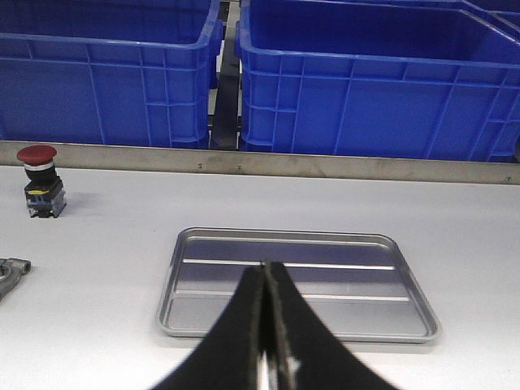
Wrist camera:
Along the approach axis only, how far from the fingertips to the grey metal tray at 354,278?
1: 24 centimetres
2: 13 centimetres
3: 7 centimetres
4: 45 centimetres
1
In which lateral direction, left or right, does the grey metal tray at 354,278 sit relative to the gripper?
1: right
2: left
1
